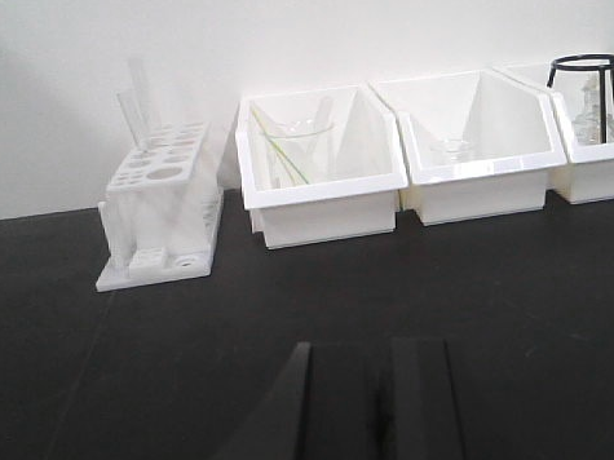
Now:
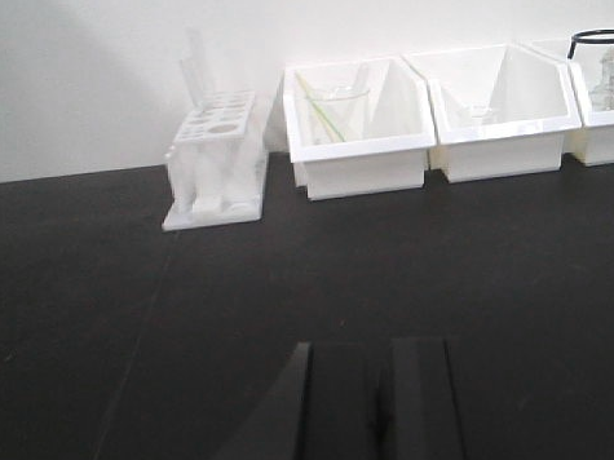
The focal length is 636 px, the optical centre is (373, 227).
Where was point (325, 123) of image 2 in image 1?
[284, 161]
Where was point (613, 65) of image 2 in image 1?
[596, 93]
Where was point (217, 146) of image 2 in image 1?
[158, 193]
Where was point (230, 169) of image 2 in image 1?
[175, 218]
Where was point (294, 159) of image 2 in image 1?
[248, 206]
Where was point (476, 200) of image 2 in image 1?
[454, 248]
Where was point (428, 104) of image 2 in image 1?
[398, 140]
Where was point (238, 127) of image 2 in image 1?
[183, 170]
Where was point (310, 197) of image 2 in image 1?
[269, 245]
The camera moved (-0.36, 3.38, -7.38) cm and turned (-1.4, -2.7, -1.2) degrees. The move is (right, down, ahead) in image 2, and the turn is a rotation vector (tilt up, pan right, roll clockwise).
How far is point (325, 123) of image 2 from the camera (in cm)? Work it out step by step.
Same point in image 1: (284, 161)
Lens distortion: small
Without the rotation = (284, 161) rotated by (1.4, 2.7, 1.2) degrees = (316, 144)
Parallax in y = 144 - 123 = 21 px
Pixels from centre = 144 - 227 = -83 px
Depth = (focal length * move down - pixels from centre * move ahead) / parallax = (636 * 3.38 - (-83) * (-7.38)) / 21 = (2149.68 - 612.54) / 21 = 1537.14 / 21 = 73.2 cm
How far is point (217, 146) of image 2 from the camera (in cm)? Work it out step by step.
Same point in image 1: (158, 193)
Lens distortion: small
Without the rotation = (158, 193) rotated by (1.4, 2.7, 1.2) degrees = (191, 174)
Parallax in y = 174 - 146 = 28 px
Pixels from centre = 174 - 227 = -53 px
Depth = (focal length * move down - pixels from centre * move ahead) / parallax = (636 * 3.38 - (-53) * (-7.38)) / 28 = (2149.68 - 391.14) / 28 = 1758.54 / 28 = 62.8 cm
